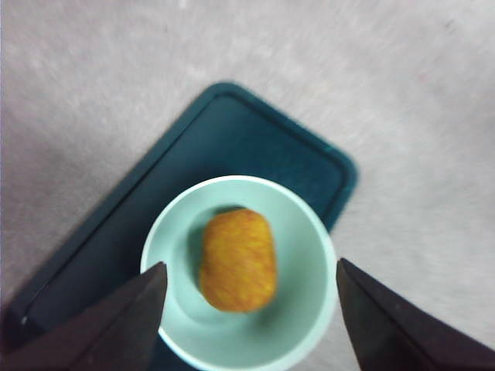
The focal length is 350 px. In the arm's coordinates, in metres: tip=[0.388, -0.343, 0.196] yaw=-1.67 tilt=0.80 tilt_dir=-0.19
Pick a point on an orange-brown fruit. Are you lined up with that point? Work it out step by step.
Orange-brown fruit: pixel (237, 260)
Where the gripper would land if lowered straight down: (238, 308)
Offset right in the picture ≈ -0.002 m
Offset up in the picture ≈ 0.028 m
Picture right, in the arm's axes = (cos(yaw), sin(yaw)) = (cos(-1.67), sin(-1.67)) = (-0.099, -0.995)
Picture up, in the arm's axes = (-sin(yaw), cos(yaw)) = (0.995, -0.099)
Move = offset right · picture right + offset up · picture up = -0.002 · (-0.099, -0.995) + 0.028 · (0.995, -0.099) = (0.028, -0.001) m
Target = tip + move = (0.388, -0.343) + (0.028, -0.001) = (0.416, -0.344) m
Distance to move = √(0.028² + (-0.001)²) = 0.028 m
Lined up (within 0.02 m)? 0.028 ≥ 0.02, so no
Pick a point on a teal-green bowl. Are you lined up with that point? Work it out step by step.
Teal-green bowl: pixel (306, 308)
Where the gripper would land if lowered straight down: (238, 308)
Offset right in the picture ≈ 0.044 m
Offset up in the picture ≈ -0.001 m
Picture right, in the arm's axes = (cos(yaw), sin(yaw)) = (cos(-1.67), sin(-1.67)) = (-0.099, -0.995)
Picture up, in the arm's axes = (-sin(yaw), cos(yaw)) = (0.995, -0.099)
Move = offset right · picture right + offset up · picture up = 0.044 · (-0.099, -0.995) + (-0.001) · (0.995, -0.099) = (-0.005, -0.044) m
Target = tip + move = (0.388, -0.343) + (-0.005, -0.044) = (0.383, -0.387) m
Distance to move = √((-0.005)² + (-0.044)²) = 0.044 m
Lined up (within 0.02 m)? 0.044 ≥ 0.02, so no
